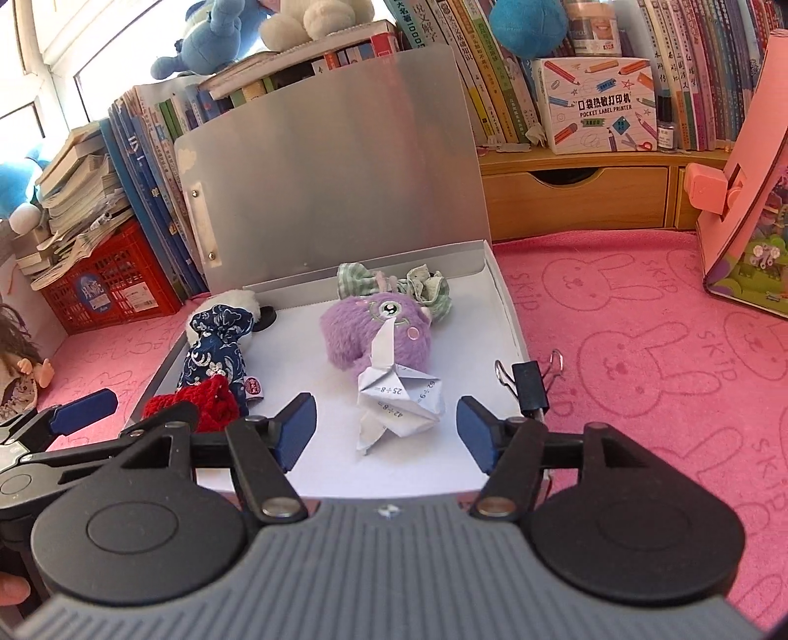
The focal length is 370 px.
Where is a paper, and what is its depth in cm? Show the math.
Pixel: (400, 399)
Opposite edges: (358, 385), (441, 386)
Apparent span = √((441 - 358)² + (386 - 385)²) = 83 px
Real span ≈ 4.7 cm
Depth = focal length · real span / apparent span = 370 · 4.7 / 83 = 21.0 cm
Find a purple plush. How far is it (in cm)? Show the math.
Pixel: (351, 323)
Opposite edges: (324, 337), (429, 329)
Apparent span = √((429 - 324)² + (337 - 329)²) = 105 px
Real span ≈ 7.3 cm
Depth = focal length · real span / apparent span = 370 · 7.3 / 105 = 25.7 cm
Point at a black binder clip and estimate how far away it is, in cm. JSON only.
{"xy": [529, 385], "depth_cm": 18.1}
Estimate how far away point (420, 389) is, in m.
0.21
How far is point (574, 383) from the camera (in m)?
0.21
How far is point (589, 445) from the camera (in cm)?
7.4
